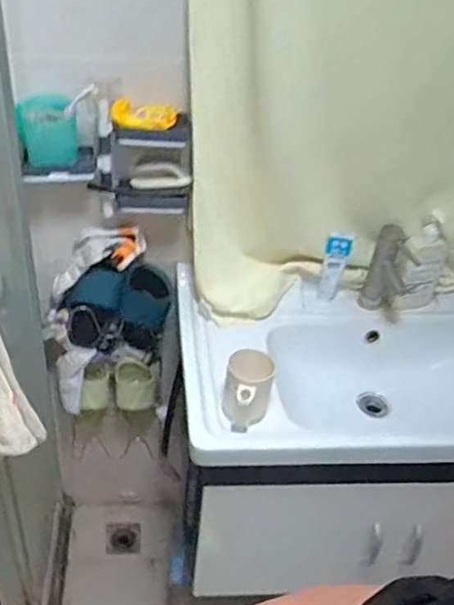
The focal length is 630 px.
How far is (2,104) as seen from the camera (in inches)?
41.93

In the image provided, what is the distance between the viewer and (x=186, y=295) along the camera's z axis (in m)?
1.269

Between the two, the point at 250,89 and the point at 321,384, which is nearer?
the point at 250,89

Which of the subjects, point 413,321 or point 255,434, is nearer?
point 255,434

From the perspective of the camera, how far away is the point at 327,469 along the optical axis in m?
1.045

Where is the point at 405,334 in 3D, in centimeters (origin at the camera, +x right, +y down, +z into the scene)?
(34.9, 6.5, 127.1)

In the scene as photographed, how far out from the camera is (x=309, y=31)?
1214 mm

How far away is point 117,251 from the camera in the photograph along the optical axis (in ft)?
4.030

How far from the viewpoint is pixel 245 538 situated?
1.223 m

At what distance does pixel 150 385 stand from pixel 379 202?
621 millimetres

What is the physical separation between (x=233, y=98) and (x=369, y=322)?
0.517m

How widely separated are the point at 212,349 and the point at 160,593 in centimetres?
77.0

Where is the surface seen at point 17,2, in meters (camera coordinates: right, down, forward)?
(-0.336, -0.478, 1.008)

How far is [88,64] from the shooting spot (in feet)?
3.583

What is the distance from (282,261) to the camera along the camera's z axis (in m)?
1.291

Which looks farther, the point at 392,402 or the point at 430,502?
the point at 392,402

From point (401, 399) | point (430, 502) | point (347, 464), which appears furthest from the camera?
point (401, 399)

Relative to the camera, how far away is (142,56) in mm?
1060

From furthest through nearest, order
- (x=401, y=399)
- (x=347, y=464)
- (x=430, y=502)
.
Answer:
(x=401, y=399), (x=430, y=502), (x=347, y=464)

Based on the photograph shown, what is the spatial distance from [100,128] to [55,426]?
801 mm

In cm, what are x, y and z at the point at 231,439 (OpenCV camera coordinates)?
(0.7, 22.2, 100.6)

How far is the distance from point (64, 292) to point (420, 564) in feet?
2.892

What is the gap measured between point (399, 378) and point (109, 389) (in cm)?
62.7
